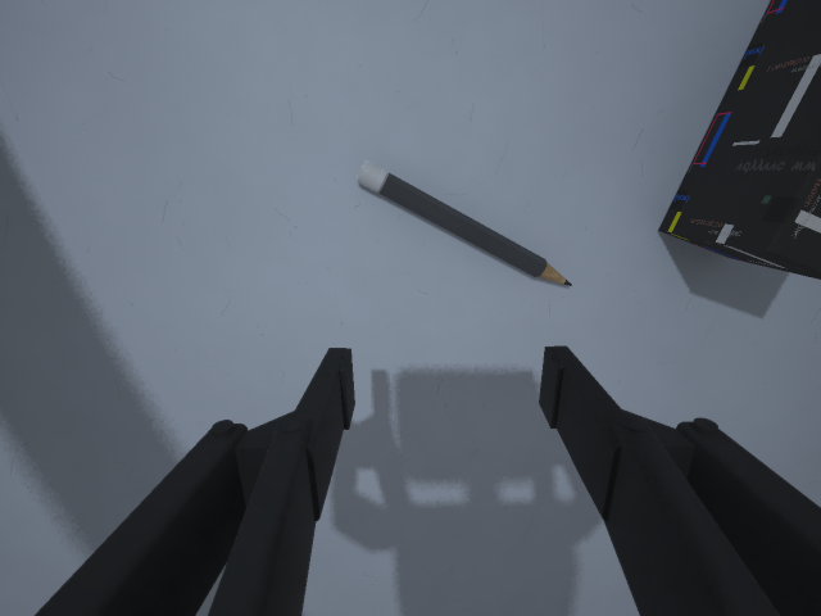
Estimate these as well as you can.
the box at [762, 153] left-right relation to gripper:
Right.
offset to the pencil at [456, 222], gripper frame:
Right by 0.8cm, up by 3.7cm and forward by 7.1cm.
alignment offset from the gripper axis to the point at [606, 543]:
Right by 11.2cm and down by 16.8cm.
